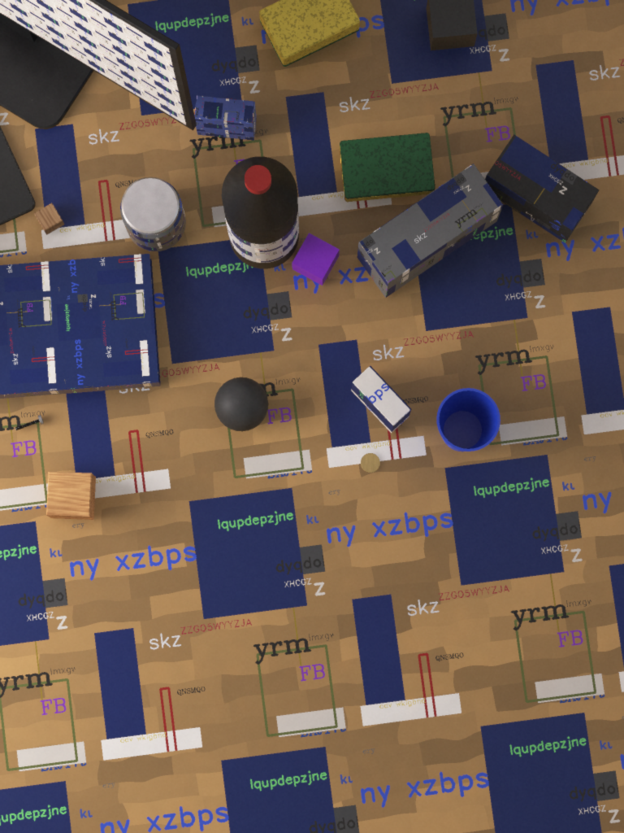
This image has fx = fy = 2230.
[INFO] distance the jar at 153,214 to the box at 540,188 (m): 0.48
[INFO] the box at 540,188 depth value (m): 2.74
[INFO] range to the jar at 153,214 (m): 2.71
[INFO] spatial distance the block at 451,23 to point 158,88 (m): 0.41
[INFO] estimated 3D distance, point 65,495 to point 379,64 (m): 0.68
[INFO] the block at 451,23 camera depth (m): 2.79
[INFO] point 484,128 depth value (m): 2.83
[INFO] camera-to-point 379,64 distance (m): 2.84
